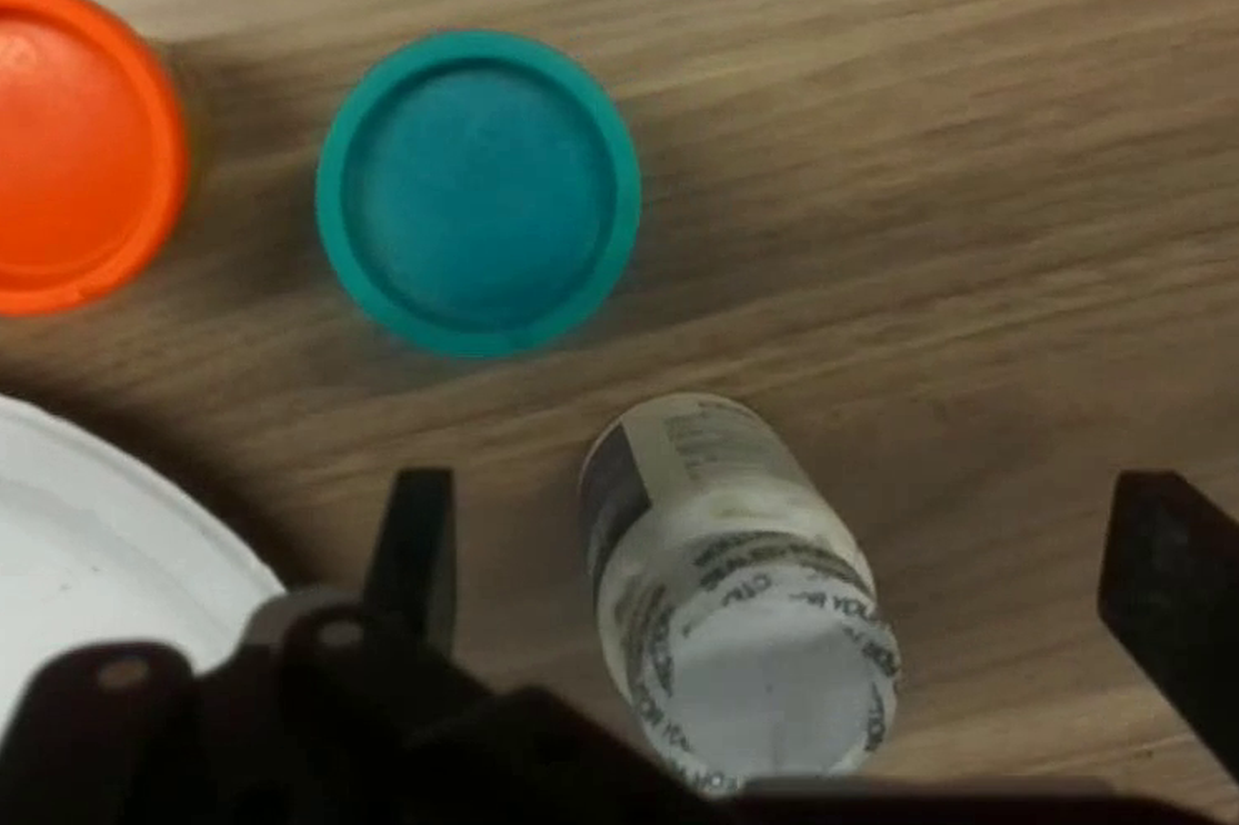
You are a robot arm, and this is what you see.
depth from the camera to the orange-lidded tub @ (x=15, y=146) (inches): 7
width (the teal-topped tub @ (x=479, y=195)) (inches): 2
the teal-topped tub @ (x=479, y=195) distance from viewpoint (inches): 8
